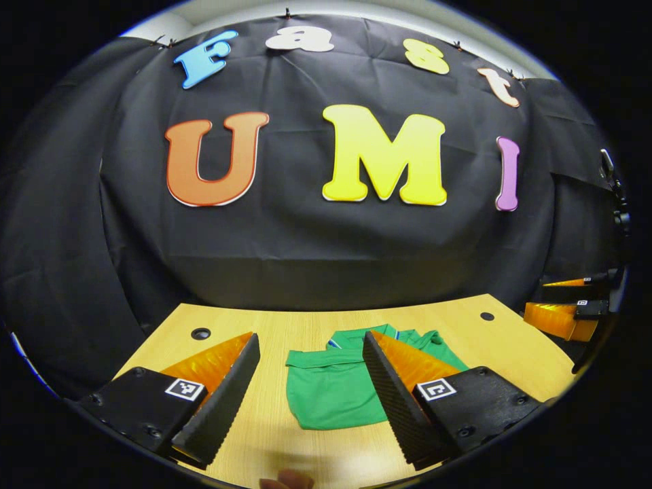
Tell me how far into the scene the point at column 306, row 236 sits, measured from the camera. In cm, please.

roughly 53.1 centimeters

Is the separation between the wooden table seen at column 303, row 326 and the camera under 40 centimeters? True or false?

false

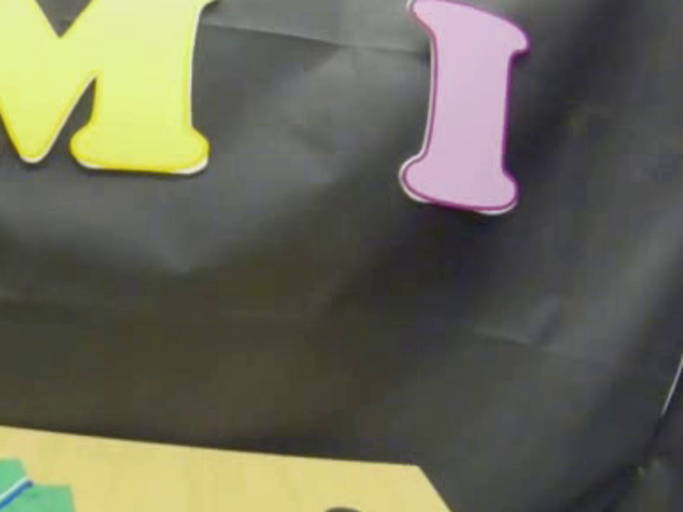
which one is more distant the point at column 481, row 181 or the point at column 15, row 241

the point at column 481, row 181

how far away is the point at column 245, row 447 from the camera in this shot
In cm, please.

roughly 65.1 centimeters

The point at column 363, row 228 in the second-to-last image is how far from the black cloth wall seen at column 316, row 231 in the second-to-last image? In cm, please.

roughly 11.3 centimeters

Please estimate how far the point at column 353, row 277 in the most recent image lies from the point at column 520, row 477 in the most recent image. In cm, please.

roughly 40.7 centimeters

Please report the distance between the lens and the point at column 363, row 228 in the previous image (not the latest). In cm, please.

roughly 52.3 centimeters

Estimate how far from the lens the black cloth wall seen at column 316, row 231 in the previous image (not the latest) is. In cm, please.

roughly 52.9 centimeters

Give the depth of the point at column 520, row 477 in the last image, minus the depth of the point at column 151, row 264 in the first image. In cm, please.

23.0 centimeters

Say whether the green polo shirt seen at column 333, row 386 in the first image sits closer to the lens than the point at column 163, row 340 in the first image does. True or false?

true

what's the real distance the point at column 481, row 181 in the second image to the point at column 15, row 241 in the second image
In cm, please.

roughly 54.1 centimeters

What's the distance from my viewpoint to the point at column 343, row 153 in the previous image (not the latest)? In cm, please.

roughly 49.8 centimeters

